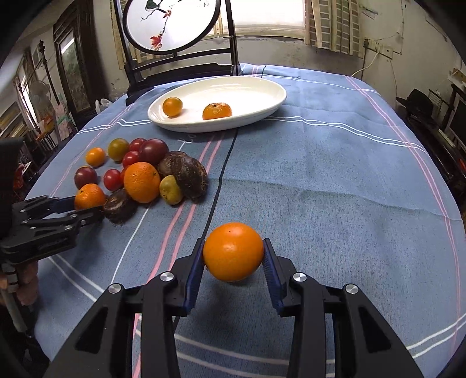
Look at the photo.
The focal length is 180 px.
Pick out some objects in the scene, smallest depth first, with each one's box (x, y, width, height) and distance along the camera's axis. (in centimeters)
1. brown shiitake mushroom: [171, 155, 37, 45]; 15.7 cm
2. brown shiitake mushroom: [103, 188, 34, 35]; 16.0 cm
3. red cherry tomato: [103, 169, 20, 23]; 18.9 cm
4. brown shiitake mushroom: [157, 151, 30, 25]; 19.0 cm
5. red cherry tomato: [122, 151, 18, 16]; 20.7 cm
6. red cherry tomato: [129, 138, 17, 13]; 22.5 cm
7. white oval plate: [148, 76, 139, 57]; 31.4 cm

